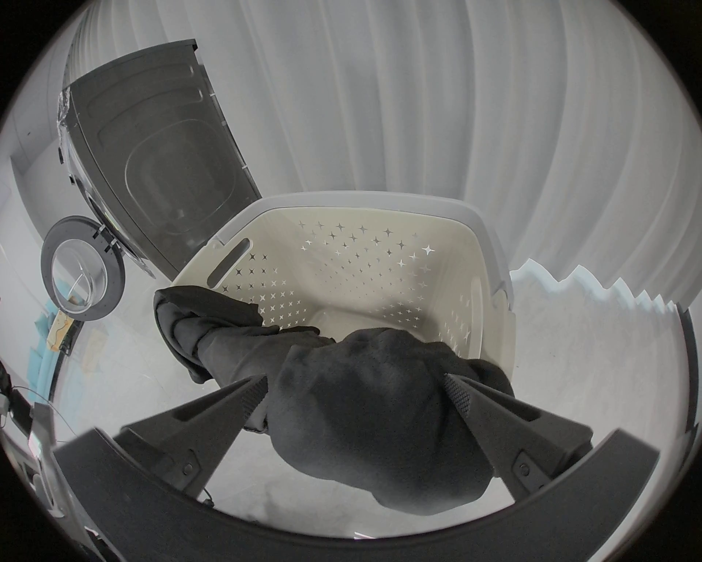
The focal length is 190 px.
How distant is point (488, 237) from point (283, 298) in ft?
1.363

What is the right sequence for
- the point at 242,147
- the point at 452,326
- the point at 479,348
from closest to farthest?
1. the point at 479,348
2. the point at 452,326
3. the point at 242,147

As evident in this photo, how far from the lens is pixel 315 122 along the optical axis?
0.395 meters

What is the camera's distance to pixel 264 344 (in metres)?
0.159

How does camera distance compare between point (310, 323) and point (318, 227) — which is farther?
point (310, 323)

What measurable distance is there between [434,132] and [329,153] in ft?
0.916

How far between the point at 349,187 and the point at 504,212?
0.444 metres

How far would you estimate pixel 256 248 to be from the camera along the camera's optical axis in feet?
1.139

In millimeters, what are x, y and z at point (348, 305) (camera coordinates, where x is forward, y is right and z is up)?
(502, -7, -66)

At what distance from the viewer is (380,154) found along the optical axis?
1.321 feet

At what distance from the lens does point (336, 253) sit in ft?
1.209

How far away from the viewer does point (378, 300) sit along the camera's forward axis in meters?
0.436

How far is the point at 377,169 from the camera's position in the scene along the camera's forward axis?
0.445 meters

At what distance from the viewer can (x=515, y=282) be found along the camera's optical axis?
50.9 centimetres

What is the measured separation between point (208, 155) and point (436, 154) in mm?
599

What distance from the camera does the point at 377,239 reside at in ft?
0.993

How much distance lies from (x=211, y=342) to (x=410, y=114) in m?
0.508

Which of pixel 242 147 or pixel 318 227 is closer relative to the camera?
pixel 318 227

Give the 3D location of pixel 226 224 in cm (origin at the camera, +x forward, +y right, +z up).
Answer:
(29.2, -22.1, 9.9)

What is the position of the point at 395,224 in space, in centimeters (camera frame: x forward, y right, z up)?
(26.4, 6.2, 8.1)

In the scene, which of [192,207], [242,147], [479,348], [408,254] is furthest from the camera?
[242,147]

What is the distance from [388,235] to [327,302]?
308mm

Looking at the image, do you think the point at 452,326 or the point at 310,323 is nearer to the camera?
the point at 452,326
